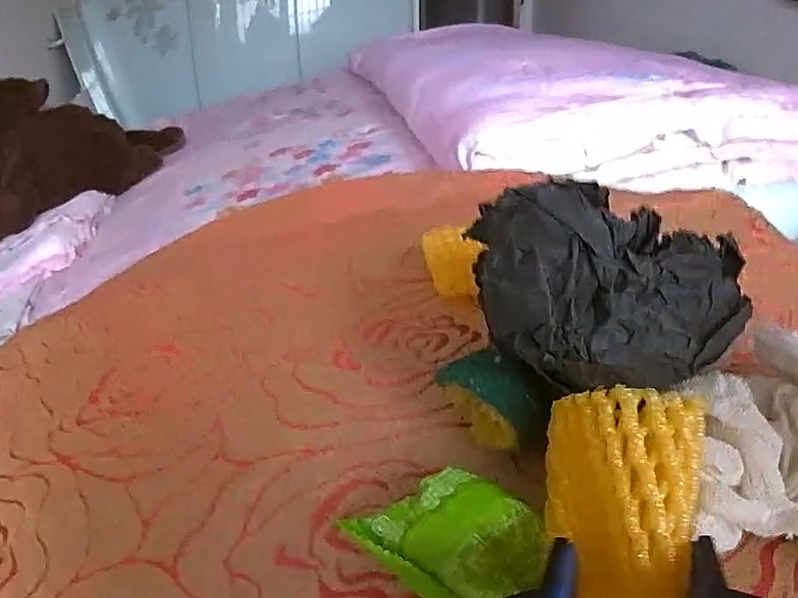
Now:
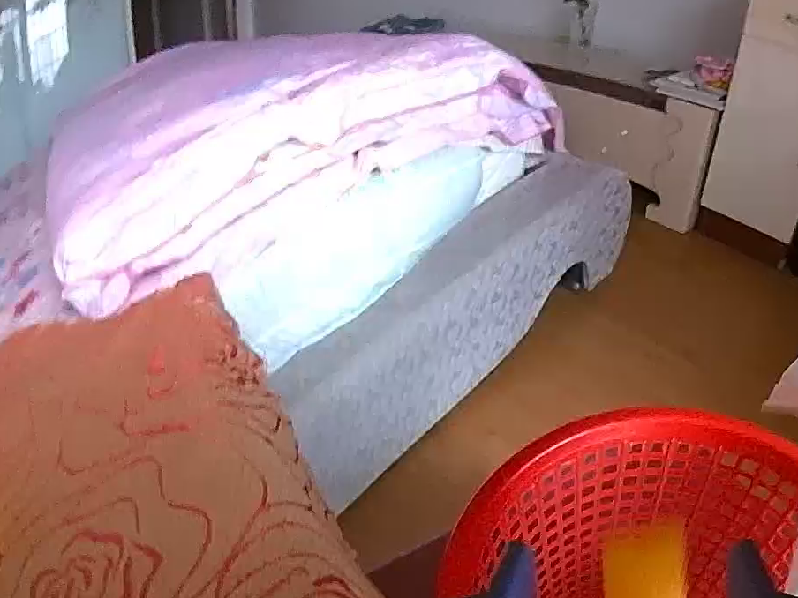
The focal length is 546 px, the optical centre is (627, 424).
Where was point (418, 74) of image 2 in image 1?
[781, 112]
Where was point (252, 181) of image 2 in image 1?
[650, 153]
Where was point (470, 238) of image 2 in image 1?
hidden
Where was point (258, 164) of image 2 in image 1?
[656, 141]
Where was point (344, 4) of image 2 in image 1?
[632, 28]
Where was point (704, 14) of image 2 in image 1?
out of view
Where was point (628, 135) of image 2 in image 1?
out of view
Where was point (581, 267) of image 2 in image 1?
out of view
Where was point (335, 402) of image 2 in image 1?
hidden
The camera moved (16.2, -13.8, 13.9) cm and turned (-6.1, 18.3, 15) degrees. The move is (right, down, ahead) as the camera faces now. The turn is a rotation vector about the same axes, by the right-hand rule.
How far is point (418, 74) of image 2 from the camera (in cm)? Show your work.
Match in image 1: (781, 112)
Lens distortion: too large to triangulate
Depth ≈ 65.1 cm
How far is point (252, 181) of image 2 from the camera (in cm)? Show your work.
Match in image 1: (650, 153)
Lens distortion: too large to triangulate
Depth ≈ 50.6 cm
